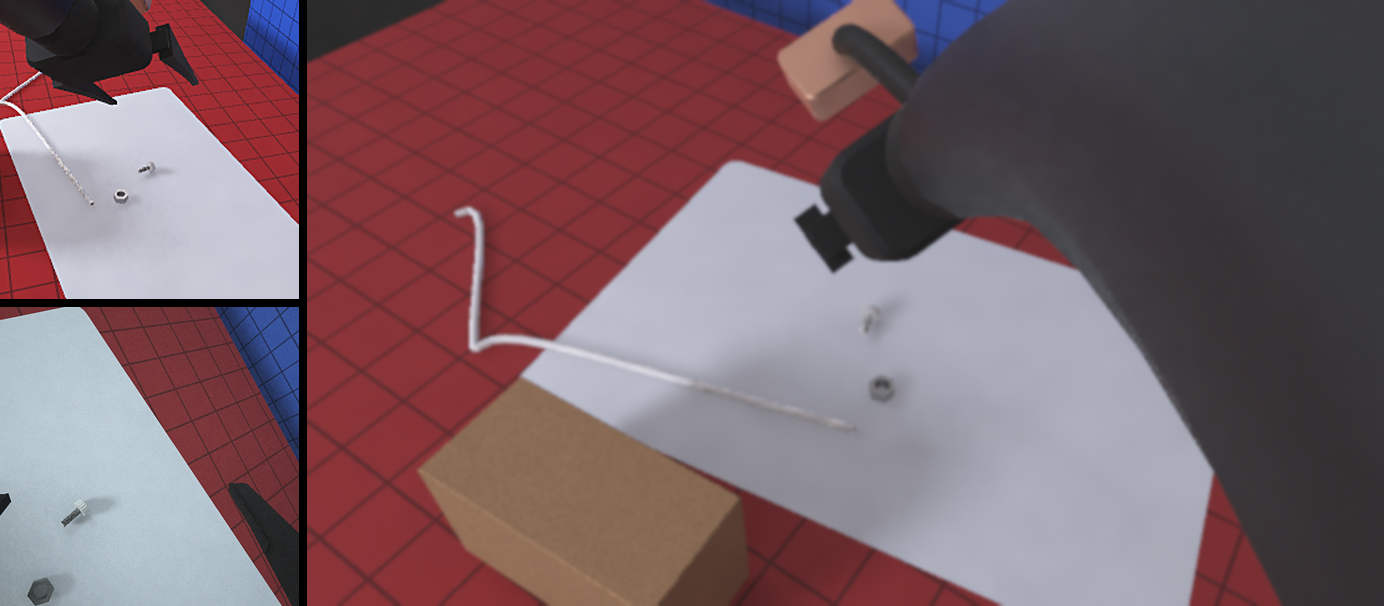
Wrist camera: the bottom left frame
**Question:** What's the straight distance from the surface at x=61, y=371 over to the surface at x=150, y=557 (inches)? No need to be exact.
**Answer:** 8 in

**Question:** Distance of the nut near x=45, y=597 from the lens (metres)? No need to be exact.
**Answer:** 0.18 m

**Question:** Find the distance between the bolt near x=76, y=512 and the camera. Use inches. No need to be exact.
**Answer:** 8 in

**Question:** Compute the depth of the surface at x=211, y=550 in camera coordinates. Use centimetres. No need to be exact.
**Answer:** 26 cm

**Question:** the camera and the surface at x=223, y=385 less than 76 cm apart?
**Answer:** yes

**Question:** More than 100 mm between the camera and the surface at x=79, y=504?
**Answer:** yes

